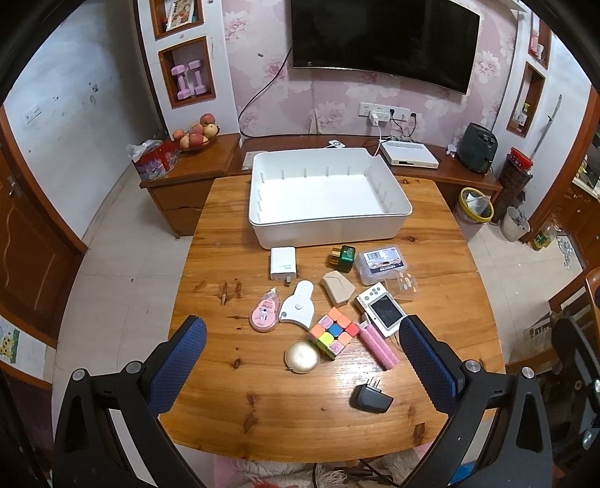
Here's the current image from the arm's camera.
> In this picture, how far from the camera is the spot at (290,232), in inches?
16.0 inches
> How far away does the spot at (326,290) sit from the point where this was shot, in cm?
40.2 centimetres
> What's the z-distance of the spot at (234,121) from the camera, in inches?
43.8 inches
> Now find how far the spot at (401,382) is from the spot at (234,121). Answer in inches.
53.2 inches
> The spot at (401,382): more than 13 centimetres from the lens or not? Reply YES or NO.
YES
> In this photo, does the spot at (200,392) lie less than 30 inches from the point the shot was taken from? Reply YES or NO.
YES
